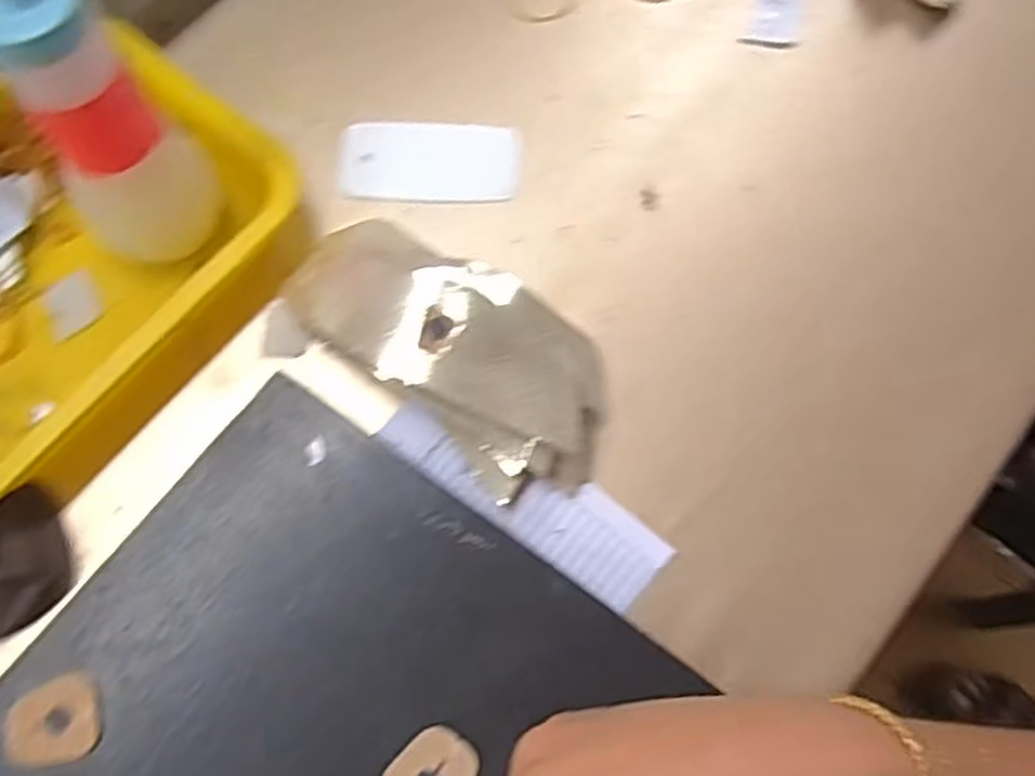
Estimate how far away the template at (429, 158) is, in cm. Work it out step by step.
Edge pixels: (337, 159), (520, 168)
True size ~ 10.9 cm
Size in pixels = sqrt((520 - 337)**2 + (168 - 159)**2) = 183 px
Focal length ~ 860 px
Distance = focal length * true size / size in pixels = 860 * 10.9 / 183 = 51.2 cm
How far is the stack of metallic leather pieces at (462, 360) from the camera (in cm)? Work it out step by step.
Edge pixels: (322, 240), (592, 469)
True size ~ 18.3 cm
Size in pixels = sqrt((592 - 322)**2 + (469 - 240)**2) = 354 px
Distance = focal length * true size / size in pixels = 860 * 18.3 / 354 = 44.5 cm
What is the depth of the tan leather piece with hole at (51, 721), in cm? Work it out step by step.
Edge pixels: (2, 722), (102, 722)
True size ~ 4.4 cm
Size in pixels = 102 - 2 = 100 px
Distance = focal length * true size / size in pixels = 860 * 4.4 / 100 = 37.8 cm
